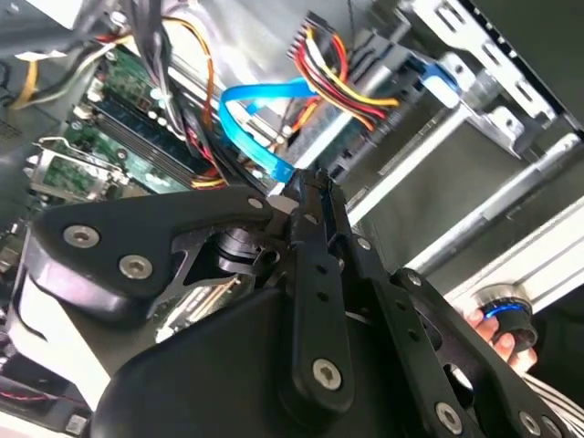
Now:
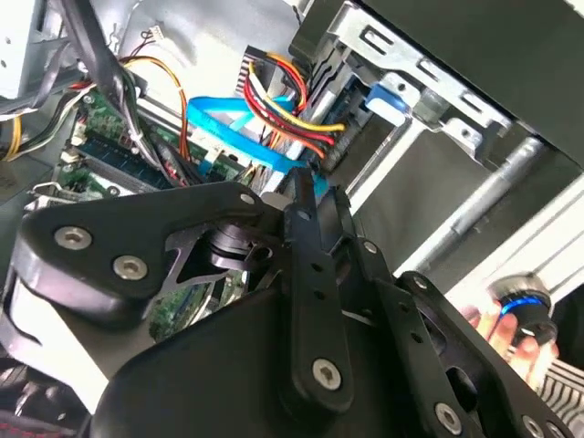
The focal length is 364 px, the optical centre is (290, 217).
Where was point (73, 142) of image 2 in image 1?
[90, 97]
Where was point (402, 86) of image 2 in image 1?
[460, 68]
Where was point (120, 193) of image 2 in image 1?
[129, 159]
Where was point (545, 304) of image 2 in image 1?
[527, 312]
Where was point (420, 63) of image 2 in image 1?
[485, 45]
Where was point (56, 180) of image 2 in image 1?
[63, 136]
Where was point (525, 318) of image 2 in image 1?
[507, 324]
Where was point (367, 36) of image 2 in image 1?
[441, 10]
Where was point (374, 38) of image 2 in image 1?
[448, 14]
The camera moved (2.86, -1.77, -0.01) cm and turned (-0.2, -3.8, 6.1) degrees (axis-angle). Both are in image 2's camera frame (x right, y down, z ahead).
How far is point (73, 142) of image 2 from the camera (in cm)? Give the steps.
Same point in image 1: (90, 97)
Lens distortion: small
Corrected for the turn = (90, 97) rotated by (0.2, 3.8, -6.1) degrees = (109, 120)
Parallax in x = 109 - 73 = 36 px
Pixels from centre = 109 - 290 = -181 px
Depth = (focal length * move right - pixels from centre * move ahead) / parallax = (364 * 2.86 - (-181) * (-0.01)) / 36 = (1041.04 - 1.81) / 36 = 1039.23 / 36 = 28.9 cm
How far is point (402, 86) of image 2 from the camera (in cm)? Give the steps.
Same point in image 1: (460, 68)
Lens distortion: small
Corrected for the turn = (460, 68) rotated by (0.2, 3.8, -6.1) degrees = (473, 42)
Parallax in x = 473 - 402 = 71 px
Pixels from centre = 473 - 290 = 183 px
Depth = (focal length * move right - pixels from centre * move ahead) / parallax = (364 * 2.86 - 183 * (-0.01)) / 71 = (1041.04 - (-1.83)) / 71 = 1042.87 / 71 = 14.7 cm
